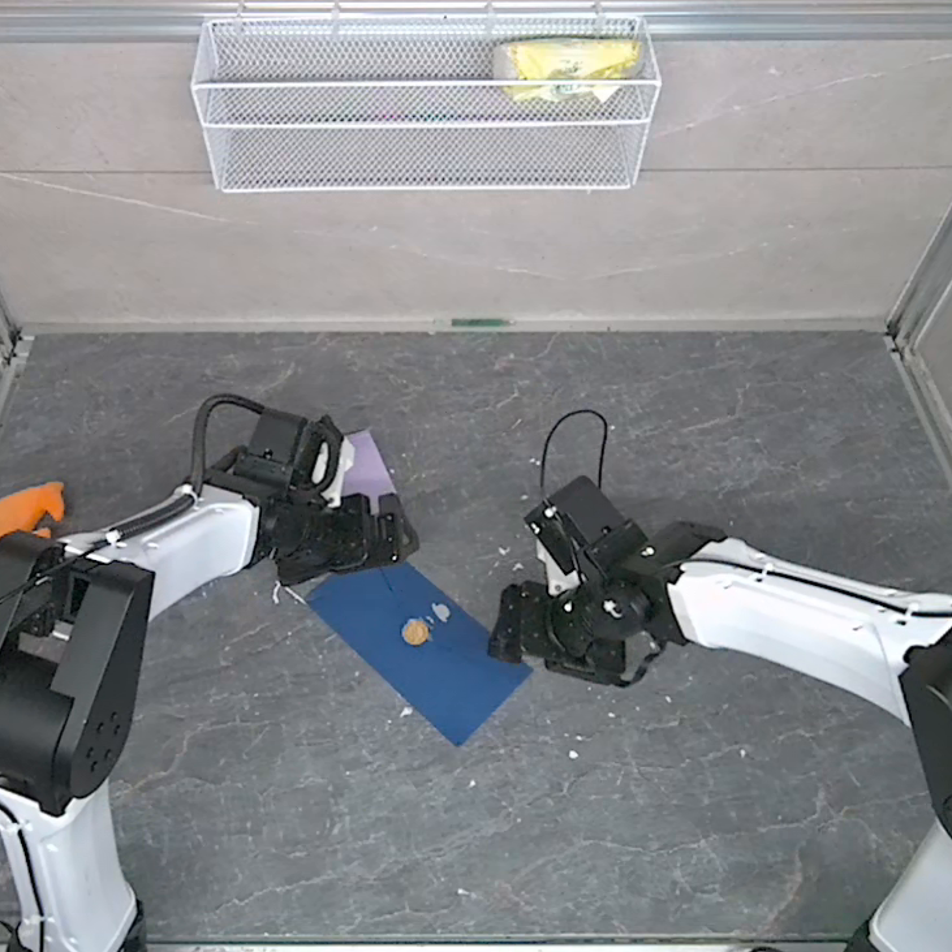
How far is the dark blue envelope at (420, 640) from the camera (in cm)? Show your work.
Edge pixels: (378, 682), (461, 598)
True span ≈ 12.1 cm
Span in the image = √((461 - 378)² + (682 - 598)²) = 118 px
Focal length ≈ 950 px
Distance = focal length × true span / span in the image = 950 × 12.1 / 118 = 97.4 cm
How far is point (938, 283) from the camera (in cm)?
119.6
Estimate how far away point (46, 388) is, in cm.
117.8
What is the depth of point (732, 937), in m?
0.788
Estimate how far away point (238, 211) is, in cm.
113.7
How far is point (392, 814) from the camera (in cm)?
84.9
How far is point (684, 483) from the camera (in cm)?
107.9
